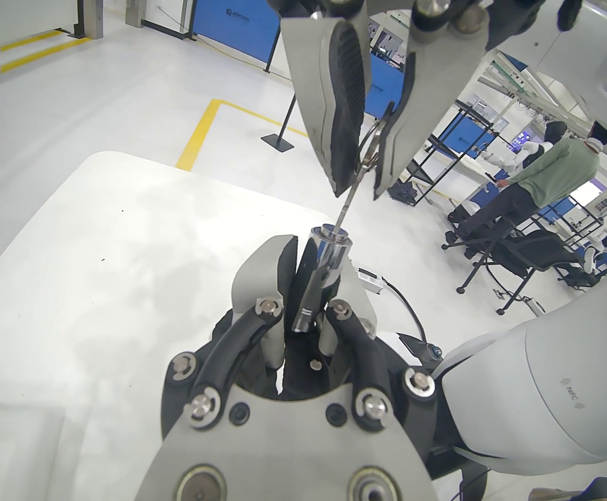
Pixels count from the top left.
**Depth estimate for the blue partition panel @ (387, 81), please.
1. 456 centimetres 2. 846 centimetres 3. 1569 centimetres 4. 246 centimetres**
1. 456 centimetres

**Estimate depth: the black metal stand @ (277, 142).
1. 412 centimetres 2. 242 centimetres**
2. 242 centimetres

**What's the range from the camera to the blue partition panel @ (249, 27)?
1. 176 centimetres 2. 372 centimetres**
2. 372 centimetres

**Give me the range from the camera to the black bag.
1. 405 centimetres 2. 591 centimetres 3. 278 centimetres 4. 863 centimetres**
3. 278 centimetres

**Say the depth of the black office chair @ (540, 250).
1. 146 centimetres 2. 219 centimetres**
1. 146 centimetres

